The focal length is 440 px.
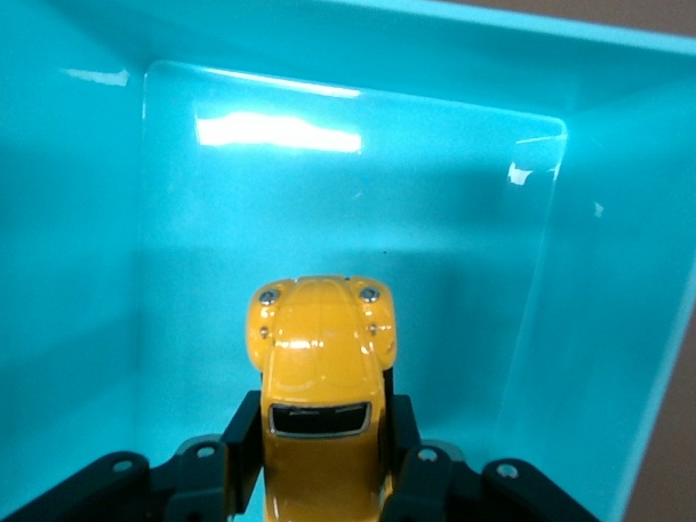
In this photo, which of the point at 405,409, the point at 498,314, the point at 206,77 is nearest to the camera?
the point at 405,409

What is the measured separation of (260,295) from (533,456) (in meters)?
0.176

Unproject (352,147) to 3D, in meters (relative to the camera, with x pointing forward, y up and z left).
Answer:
(0.235, 0.060, -0.002)

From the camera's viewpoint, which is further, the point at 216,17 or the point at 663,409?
the point at 663,409

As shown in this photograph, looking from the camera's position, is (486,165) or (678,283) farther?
(486,165)

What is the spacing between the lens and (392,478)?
5.25 inches

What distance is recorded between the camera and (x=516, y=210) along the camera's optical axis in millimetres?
238

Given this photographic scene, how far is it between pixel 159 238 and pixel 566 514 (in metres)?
0.228

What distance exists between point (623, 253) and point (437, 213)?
92 mm

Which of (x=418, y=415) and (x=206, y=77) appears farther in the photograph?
(x=418, y=415)

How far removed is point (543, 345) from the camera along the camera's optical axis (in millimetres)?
231

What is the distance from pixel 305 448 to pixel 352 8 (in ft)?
0.417

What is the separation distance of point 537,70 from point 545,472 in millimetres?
184

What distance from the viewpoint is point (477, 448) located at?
0.269 metres

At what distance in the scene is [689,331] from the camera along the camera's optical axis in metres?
0.251

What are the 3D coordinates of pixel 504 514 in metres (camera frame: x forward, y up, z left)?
(0.099, -0.058, -0.036)

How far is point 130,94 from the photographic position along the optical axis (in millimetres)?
220

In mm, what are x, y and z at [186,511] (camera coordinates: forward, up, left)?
(88, -50, 32)

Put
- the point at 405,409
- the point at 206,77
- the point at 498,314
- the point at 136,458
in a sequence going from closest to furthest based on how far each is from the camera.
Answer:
the point at 136,458 → the point at 405,409 → the point at 206,77 → the point at 498,314

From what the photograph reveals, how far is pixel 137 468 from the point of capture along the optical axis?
0.109 m

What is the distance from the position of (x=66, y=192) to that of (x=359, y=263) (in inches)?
5.58

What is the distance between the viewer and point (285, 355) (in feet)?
0.417

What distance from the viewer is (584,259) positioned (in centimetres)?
20.3
